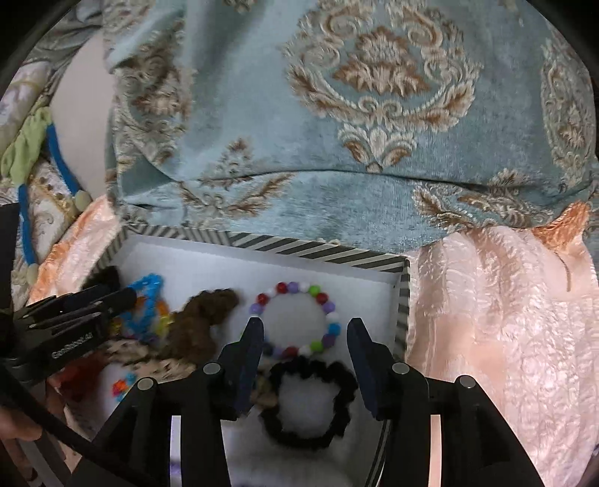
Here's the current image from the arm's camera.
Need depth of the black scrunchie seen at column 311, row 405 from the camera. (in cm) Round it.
13cm
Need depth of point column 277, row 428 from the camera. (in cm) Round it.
12cm
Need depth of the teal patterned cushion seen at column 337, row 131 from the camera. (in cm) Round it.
21cm
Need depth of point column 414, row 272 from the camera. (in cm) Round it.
18cm
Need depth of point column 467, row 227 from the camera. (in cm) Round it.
18cm
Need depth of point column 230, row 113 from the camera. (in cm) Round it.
23cm
